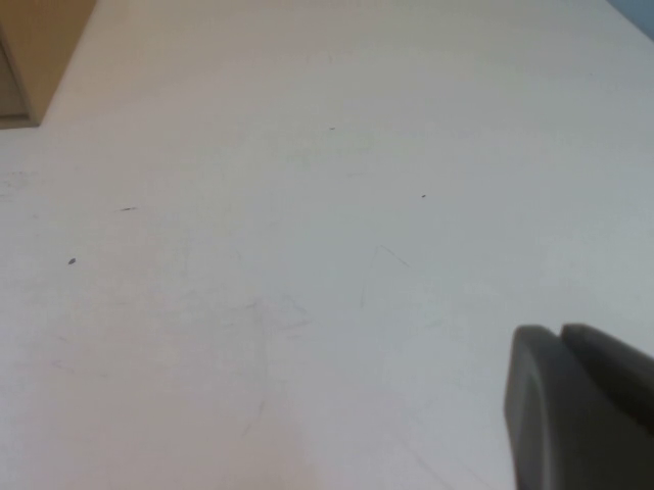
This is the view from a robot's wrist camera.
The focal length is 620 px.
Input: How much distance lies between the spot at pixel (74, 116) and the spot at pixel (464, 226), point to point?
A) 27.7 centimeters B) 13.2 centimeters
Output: A) 27.7 centimeters
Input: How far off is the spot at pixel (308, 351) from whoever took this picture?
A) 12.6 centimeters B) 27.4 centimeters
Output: B) 27.4 centimeters
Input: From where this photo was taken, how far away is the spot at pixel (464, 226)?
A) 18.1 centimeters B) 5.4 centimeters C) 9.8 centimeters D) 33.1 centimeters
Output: D) 33.1 centimeters
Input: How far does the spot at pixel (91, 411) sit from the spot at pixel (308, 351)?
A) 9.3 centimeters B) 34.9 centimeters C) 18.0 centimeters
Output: A) 9.3 centimeters
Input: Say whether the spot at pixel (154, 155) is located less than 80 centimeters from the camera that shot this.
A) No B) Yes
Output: B) Yes
